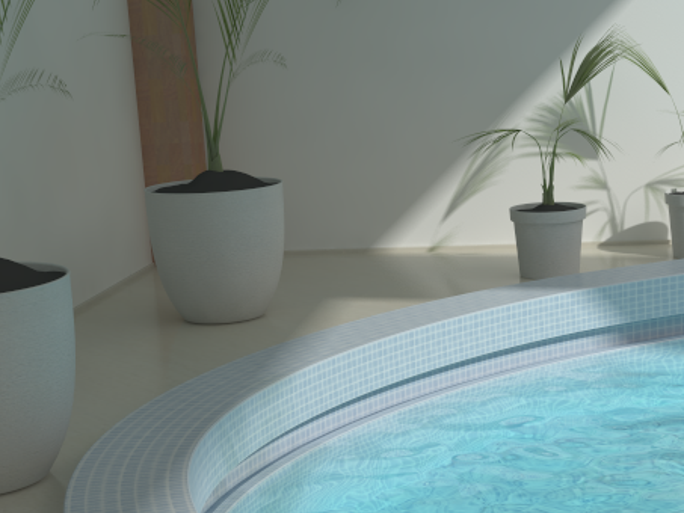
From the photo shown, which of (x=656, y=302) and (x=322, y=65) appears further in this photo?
(x=322, y=65)

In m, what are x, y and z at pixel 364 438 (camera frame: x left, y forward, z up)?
(-0.09, 5.34, -0.73)

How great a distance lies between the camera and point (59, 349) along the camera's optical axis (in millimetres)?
4133

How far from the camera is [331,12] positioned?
8.09 meters

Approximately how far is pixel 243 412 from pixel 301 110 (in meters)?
3.76

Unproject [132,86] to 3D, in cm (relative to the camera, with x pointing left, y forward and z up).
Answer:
(121, 797, 98)

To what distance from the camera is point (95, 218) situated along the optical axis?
24.0 feet

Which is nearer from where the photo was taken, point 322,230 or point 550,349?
point 550,349

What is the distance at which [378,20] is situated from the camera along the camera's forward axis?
26.4ft

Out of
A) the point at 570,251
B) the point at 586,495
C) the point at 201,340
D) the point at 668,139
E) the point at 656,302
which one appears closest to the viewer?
the point at 586,495

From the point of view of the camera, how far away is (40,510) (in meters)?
3.98

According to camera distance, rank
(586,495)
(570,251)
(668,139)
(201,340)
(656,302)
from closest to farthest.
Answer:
(586,495) < (201,340) < (656,302) < (570,251) < (668,139)

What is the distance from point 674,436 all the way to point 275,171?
12.6ft

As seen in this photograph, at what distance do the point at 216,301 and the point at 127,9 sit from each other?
93.7 inches

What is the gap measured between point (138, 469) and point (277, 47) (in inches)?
179

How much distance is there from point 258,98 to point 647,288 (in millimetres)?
2866

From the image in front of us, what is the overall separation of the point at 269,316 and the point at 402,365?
1.08 metres

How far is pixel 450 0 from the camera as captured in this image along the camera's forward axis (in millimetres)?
7952

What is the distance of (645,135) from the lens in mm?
7891

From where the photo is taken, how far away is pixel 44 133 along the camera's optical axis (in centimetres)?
667

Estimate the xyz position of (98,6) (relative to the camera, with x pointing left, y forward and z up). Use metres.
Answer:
(1.31, 7.49, 1.35)

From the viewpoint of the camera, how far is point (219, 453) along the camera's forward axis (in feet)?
14.8

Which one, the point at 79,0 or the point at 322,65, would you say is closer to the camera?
the point at 79,0
